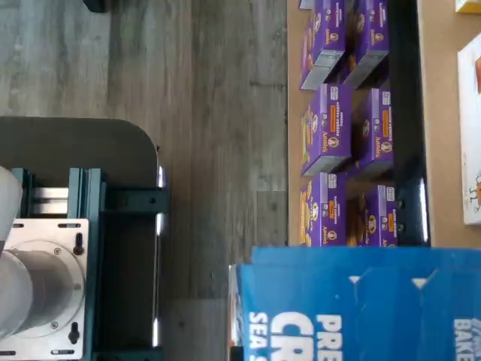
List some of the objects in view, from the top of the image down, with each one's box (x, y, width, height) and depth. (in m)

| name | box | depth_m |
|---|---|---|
| purple box | [345, 0, 44, 88] | 0.851 |
| purple box | [300, 0, 46, 90] | 0.856 |
| purple box | [301, 84, 52, 91] | 0.825 |
| purple box | [348, 89, 45, 89] | 0.816 |
| purple box | [300, 173, 46, 74] | 0.798 |
| purple box | [357, 185, 41, 62] | 0.812 |

